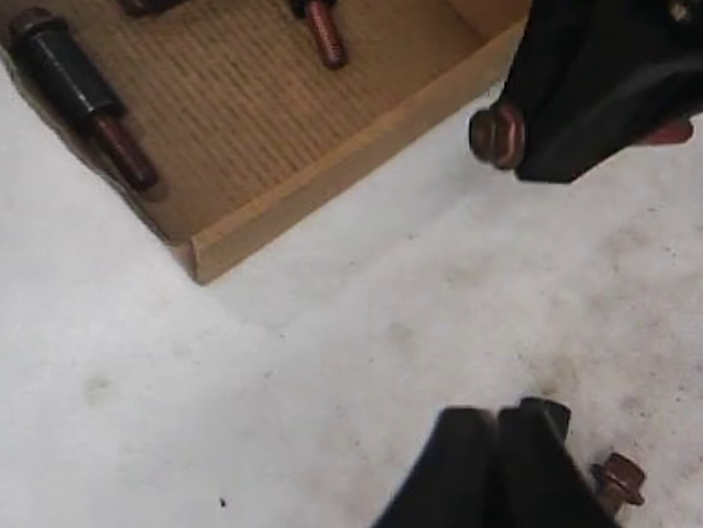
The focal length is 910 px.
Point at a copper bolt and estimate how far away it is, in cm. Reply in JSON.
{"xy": [619, 479], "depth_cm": 30.2}
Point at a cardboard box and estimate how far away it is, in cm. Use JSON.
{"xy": [256, 133], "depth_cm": 33.7}
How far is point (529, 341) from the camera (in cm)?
32.9
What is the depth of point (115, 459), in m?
0.287
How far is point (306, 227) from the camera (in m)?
0.328
